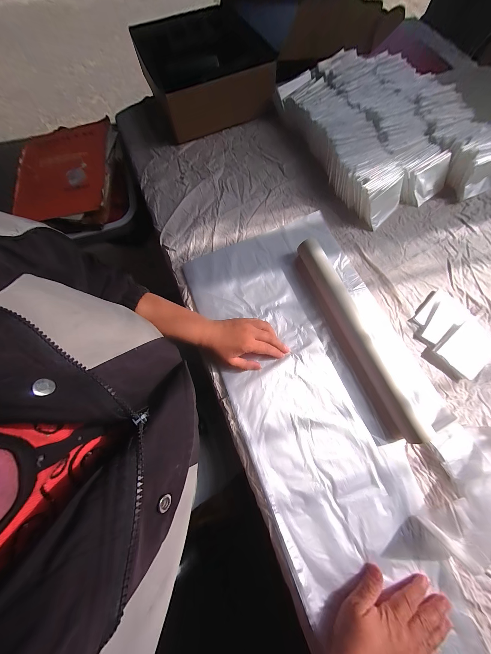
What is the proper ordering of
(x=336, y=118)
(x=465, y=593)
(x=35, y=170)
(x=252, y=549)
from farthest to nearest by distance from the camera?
(x=35, y=170)
(x=336, y=118)
(x=252, y=549)
(x=465, y=593)

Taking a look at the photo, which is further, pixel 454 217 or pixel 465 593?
pixel 454 217

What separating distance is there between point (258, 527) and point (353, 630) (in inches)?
8.33

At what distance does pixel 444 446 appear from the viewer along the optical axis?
0.318m

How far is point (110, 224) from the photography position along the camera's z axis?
1.809 feet

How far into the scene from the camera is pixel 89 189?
52.8 cm

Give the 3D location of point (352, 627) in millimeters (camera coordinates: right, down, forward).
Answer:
(124, 348, 251)

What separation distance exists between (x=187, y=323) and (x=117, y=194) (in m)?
0.521

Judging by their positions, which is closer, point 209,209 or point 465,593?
point 465,593

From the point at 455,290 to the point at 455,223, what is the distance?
0.159m

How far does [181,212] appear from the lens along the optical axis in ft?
1.543

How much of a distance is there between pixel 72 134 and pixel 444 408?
1.052 meters

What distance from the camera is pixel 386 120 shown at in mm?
439

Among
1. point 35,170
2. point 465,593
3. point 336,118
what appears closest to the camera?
point 465,593

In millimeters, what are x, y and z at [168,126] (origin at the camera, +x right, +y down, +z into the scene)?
(-281, -734, 791)

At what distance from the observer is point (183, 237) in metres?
0.452

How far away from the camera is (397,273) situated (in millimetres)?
415

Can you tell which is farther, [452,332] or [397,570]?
[452,332]

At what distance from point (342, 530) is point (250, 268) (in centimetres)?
43.7

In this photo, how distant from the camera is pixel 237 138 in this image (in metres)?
0.531

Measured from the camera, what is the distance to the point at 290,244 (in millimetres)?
440

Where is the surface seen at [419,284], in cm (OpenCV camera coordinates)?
(32.9, -8.1, 40.9)

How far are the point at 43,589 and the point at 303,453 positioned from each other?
0.306 meters
